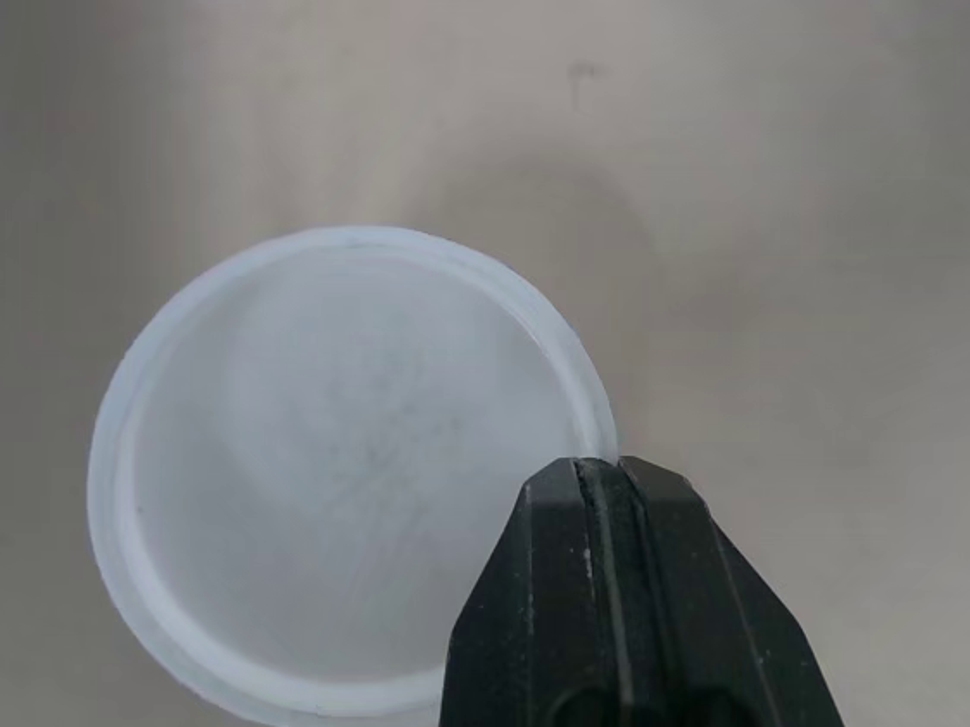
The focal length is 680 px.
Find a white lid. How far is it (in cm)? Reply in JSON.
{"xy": [325, 423], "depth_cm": 10.9}
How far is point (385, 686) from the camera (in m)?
0.10
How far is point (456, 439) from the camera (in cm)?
10.9
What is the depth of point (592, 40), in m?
0.12
